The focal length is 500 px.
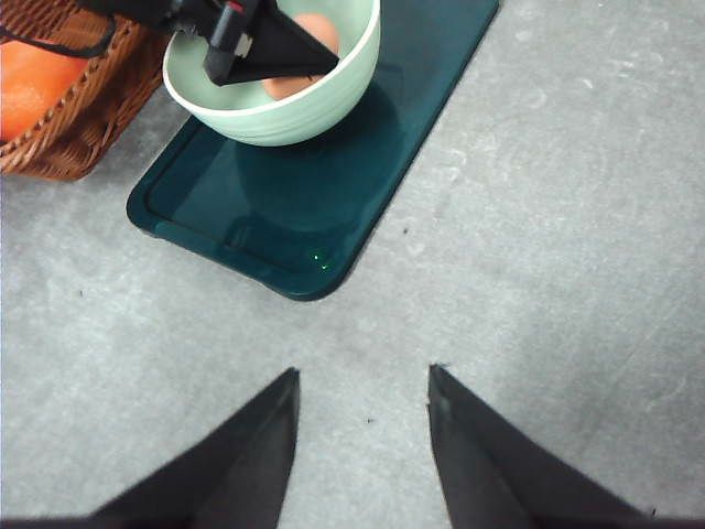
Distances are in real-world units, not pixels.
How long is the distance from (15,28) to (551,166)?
1.442 feet

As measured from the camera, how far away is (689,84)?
0.288 m

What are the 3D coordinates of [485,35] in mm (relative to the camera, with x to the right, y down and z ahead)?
(83, -153, 337)

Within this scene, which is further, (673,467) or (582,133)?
(582,133)

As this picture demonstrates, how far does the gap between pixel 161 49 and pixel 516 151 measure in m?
0.262

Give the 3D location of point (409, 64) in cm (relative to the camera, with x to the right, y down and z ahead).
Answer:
(3.2, -13.3, 33.5)

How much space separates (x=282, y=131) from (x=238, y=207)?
0.064 meters

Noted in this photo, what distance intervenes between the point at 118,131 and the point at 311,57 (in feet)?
0.566

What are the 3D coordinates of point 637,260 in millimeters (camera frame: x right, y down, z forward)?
(137, -1, 249)

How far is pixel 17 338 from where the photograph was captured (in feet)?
1.001

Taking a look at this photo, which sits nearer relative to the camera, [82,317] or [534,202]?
[534,202]

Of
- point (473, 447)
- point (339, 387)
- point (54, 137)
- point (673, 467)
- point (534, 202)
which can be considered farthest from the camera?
point (54, 137)

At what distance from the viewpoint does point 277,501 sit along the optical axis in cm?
10.2

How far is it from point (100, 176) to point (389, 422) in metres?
0.267

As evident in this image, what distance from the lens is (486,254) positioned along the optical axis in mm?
267

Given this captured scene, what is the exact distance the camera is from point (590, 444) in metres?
0.217

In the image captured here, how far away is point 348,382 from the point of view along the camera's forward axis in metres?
0.251

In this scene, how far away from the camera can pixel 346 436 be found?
239 mm

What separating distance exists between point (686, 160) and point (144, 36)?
33.6cm

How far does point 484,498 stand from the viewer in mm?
82

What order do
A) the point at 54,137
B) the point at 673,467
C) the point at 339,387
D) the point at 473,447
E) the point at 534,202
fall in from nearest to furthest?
the point at 473,447, the point at 673,467, the point at 339,387, the point at 534,202, the point at 54,137

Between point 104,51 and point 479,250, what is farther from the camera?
point 104,51

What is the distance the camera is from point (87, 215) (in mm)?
340
